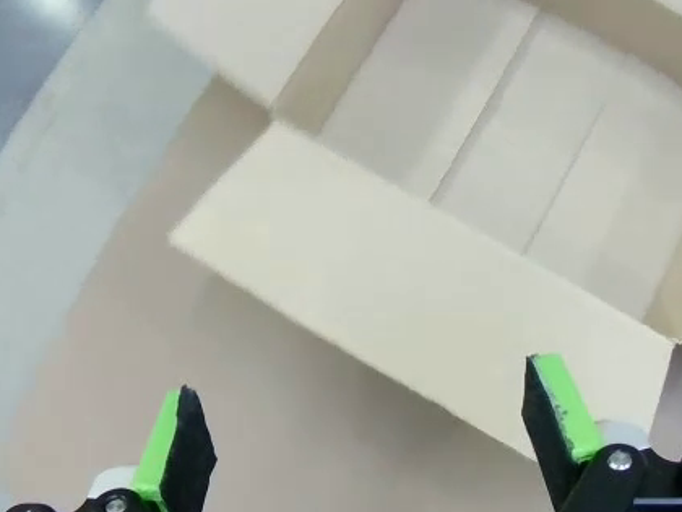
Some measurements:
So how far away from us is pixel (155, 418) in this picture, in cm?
52cm.

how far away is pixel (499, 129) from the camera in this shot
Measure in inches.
20in.

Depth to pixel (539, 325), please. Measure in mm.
380mm.

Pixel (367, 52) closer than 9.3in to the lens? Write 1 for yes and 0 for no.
0

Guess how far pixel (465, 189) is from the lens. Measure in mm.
512mm.

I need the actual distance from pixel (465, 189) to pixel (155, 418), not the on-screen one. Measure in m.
0.36m.

